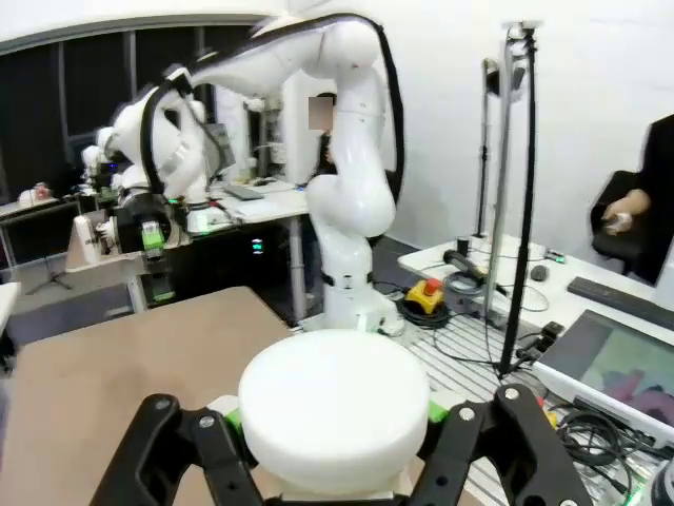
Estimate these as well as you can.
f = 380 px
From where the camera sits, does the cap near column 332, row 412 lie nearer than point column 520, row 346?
Yes.
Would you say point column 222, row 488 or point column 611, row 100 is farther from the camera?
point column 611, row 100
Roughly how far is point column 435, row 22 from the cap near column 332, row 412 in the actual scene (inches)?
129.7
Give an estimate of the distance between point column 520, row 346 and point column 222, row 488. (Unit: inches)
37.6
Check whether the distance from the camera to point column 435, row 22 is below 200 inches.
Yes.
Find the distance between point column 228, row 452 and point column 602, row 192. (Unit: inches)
98.2
